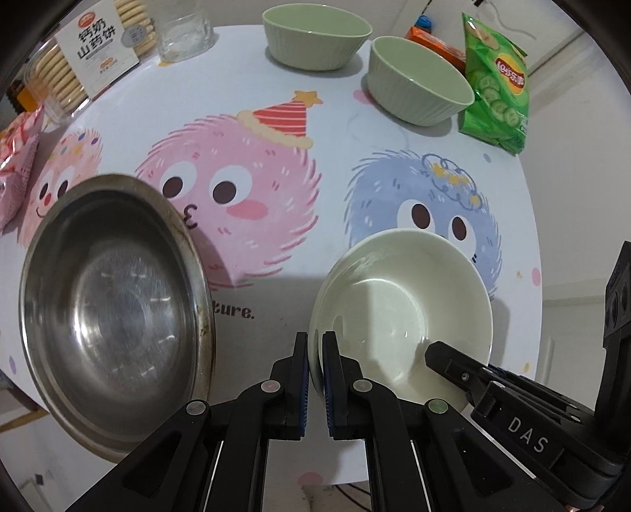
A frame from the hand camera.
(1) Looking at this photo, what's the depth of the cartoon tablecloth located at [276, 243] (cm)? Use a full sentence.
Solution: The cartoon tablecloth located at [276, 243] is at a depth of 17.0 cm.
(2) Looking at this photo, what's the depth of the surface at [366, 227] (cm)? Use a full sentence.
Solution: The surface at [366, 227] is at a depth of 18.4 cm.
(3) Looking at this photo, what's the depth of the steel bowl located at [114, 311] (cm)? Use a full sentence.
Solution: The steel bowl located at [114, 311] is at a depth of 13.8 cm.
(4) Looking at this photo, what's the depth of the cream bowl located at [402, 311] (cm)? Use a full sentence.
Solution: The cream bowl located at [402, 311] is at a depth of 16.7 cm.
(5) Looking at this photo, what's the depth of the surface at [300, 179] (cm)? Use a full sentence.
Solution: The surface at [300, 179] is at a depth of 17.9 cm.
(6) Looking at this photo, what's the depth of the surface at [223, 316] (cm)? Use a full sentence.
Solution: The surface at [223, 316] is at a depth of 15.8 cm.
